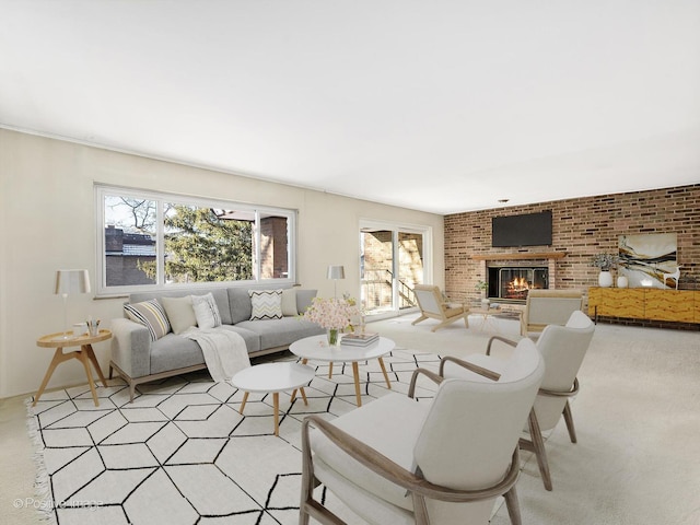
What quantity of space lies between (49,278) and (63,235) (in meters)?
0.45

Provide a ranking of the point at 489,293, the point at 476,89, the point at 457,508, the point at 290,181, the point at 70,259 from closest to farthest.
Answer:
the point at 457,508, the point at 476,89, the point at 70,259, the point at 290,181, the point at 489,293

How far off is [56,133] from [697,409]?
628 centimetres

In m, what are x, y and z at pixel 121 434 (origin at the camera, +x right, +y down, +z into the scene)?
(-1.62, 1.23, 2.50)

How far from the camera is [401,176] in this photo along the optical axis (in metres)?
5.29

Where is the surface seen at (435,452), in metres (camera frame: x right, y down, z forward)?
(0.26, 0.58, 1.08)

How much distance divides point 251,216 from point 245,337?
7.09ft

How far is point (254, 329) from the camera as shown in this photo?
4.14 meters

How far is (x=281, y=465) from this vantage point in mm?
2127

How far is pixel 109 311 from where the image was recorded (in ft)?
12.7

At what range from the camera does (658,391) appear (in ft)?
10.7

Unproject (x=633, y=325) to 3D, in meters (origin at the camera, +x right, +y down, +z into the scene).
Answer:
(5.28, 1.17, 6.53)

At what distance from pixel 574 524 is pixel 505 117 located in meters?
3.01

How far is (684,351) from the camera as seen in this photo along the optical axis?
4.67m

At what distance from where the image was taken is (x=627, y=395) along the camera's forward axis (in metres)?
3.16

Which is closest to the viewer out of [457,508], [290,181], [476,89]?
[457,508]

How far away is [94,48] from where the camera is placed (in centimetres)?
215

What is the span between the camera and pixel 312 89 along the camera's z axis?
8.75 feet

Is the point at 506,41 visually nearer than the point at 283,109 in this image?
Yes

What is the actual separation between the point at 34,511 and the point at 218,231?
3689mm

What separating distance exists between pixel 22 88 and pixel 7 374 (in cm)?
256

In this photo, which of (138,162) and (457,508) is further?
(138,162)

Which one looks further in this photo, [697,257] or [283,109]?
[697,257]
